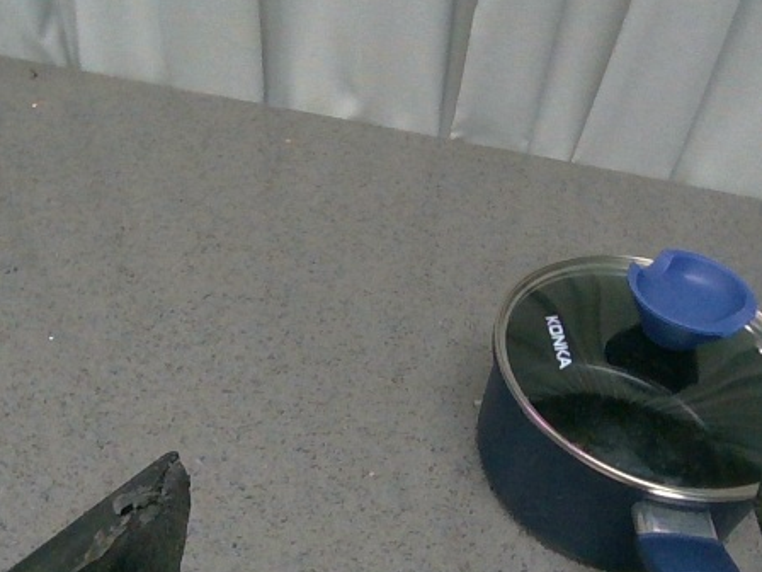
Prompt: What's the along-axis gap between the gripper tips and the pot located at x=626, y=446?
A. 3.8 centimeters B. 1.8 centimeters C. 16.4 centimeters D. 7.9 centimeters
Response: C

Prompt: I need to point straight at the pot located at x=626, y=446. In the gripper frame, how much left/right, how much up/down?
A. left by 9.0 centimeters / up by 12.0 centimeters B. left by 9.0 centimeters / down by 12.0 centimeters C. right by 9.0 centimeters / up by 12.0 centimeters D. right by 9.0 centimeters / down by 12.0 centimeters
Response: D

